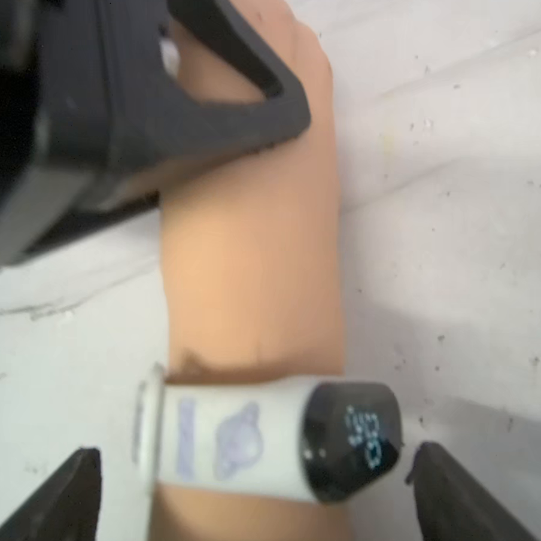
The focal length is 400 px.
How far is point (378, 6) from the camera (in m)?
0.225
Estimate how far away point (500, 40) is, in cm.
18.2
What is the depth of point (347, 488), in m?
0.075
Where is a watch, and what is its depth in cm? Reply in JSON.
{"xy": [297, 436], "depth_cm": 7.5}
